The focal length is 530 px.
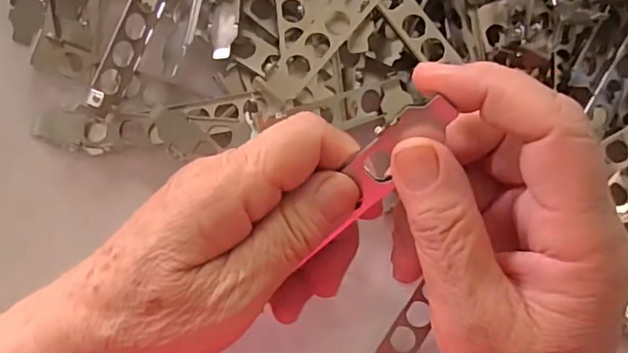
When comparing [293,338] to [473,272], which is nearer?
[473,272]

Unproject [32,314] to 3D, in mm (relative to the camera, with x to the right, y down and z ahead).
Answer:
(-105, 52, 198)

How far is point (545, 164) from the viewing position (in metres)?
0.174

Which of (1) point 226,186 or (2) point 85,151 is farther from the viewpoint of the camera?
(2) point 85,151

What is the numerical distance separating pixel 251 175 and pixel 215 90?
115 millimetres

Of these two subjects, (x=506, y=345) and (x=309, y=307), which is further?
(x=309, y=307)

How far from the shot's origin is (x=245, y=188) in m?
0.185

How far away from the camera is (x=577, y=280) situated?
177mm

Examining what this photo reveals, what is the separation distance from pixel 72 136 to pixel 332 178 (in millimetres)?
152

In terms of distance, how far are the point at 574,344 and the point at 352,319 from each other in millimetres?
133

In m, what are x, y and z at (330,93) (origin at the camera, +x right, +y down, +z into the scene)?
(0.008, -0.044, 0.280)

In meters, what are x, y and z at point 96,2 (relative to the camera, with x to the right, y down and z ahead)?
(-0.115, -0.092, 0.273)

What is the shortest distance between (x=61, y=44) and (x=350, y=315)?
0.696 ft

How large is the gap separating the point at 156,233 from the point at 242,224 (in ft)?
0.097

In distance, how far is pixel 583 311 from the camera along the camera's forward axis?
0.586 feet

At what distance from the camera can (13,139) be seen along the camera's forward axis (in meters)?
0.272

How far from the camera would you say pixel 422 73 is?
0.186 metres

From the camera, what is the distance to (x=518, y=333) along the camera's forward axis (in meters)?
0.184

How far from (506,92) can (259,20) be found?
156 mm

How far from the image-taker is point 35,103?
0.904 ft

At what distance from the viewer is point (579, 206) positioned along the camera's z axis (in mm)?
173
